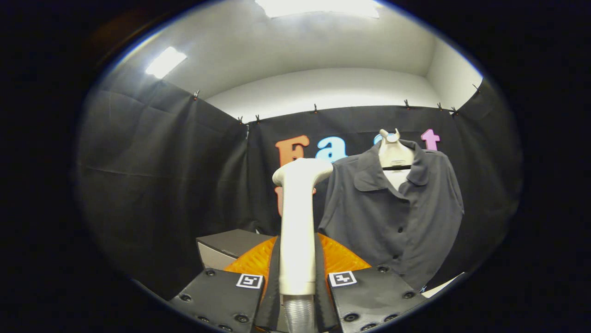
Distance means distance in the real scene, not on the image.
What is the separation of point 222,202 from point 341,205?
0.915 meters

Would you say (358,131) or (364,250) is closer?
(364,250)

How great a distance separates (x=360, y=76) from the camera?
134.6 centimetres

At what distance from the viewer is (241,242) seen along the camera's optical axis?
57.0cm

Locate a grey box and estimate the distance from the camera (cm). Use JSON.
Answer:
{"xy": [229, 247], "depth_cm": 48.8}

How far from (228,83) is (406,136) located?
2.471 metres

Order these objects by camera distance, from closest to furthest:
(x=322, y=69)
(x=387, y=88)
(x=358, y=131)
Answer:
(x=358, y=131) < (x=387, y=88) < (x=322, y=69)

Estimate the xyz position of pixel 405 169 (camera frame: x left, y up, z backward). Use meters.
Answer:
(-0.300, 0.010, -0.350)

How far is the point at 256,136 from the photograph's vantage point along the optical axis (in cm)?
134.9

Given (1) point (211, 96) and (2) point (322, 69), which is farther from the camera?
(1) point (211, 96)

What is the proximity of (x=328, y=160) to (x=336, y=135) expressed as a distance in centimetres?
23.1

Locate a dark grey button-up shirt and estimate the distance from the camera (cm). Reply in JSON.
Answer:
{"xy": [397, 217], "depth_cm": 31.1}

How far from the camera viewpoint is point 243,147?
1.275 m

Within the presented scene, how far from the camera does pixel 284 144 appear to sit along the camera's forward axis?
1241mm

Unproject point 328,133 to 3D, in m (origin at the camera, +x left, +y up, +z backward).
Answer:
(-0.229, 0.345, -1.127)

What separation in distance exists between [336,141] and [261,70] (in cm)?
167.1

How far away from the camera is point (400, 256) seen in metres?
0.269

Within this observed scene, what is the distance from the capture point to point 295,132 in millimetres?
1235

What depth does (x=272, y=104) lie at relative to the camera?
5.093 ft

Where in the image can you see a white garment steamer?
[298, 222]
